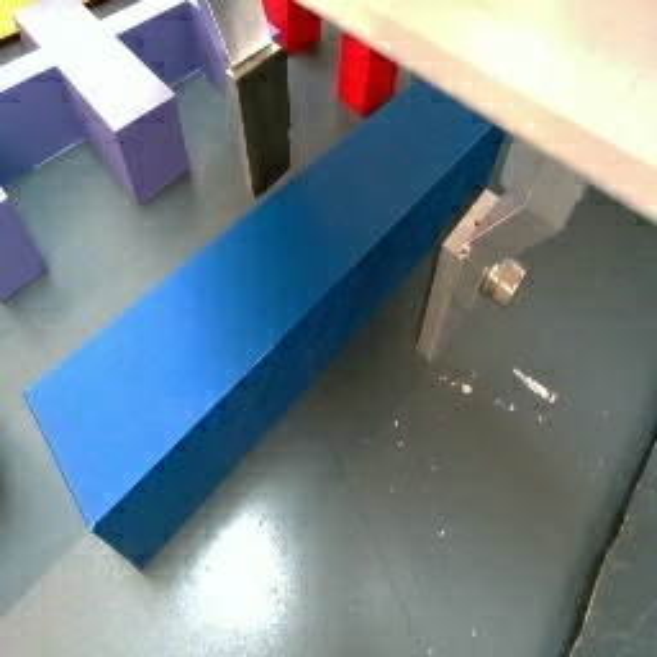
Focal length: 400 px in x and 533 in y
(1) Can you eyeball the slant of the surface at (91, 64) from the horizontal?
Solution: 1°.
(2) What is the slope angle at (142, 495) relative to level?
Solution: 89°.
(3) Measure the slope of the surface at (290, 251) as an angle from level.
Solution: 0°.
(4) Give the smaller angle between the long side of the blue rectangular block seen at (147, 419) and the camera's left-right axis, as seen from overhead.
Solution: 45°.
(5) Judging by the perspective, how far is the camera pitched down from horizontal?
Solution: 55°.
